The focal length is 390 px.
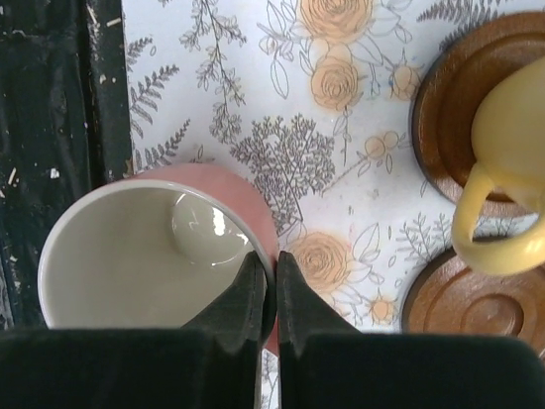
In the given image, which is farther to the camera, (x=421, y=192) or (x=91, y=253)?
(x=421, y=192)

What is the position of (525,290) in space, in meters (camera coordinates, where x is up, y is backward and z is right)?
(-0.053, -0.234, 0.155)

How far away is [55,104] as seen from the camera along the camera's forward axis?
222mm

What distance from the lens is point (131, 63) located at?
0.698 feet

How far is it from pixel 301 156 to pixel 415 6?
10.0 centimetres

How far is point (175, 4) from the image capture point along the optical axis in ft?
0.677

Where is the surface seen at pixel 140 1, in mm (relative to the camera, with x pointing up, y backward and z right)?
(107, -206, -70)

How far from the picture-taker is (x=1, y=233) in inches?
9.31

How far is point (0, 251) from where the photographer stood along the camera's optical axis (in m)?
0.239

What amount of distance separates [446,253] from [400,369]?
0.739 ft

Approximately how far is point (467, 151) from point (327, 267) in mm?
104

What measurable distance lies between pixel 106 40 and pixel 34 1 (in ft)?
0.131

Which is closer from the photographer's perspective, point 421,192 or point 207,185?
point 207,185

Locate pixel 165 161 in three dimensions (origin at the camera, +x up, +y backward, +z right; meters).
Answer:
(0.025, -0.226, -0.061)

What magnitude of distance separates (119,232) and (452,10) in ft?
0.667

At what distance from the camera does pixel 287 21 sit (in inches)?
8.20

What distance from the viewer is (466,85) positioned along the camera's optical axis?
0.669 feet

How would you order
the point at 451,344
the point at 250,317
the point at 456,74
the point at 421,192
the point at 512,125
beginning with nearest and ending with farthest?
the point at 451,344 → the point at 250,317 → the point at 512,125 → the point at 456,74 → the point at 421,192

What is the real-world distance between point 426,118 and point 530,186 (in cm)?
7.6

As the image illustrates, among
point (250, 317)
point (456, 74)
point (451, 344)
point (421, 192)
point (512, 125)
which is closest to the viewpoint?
point (451, 344)

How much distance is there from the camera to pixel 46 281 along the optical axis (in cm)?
13.2

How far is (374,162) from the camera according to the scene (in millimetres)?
226

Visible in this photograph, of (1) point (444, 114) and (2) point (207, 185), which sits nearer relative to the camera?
(2) point (207, 185)
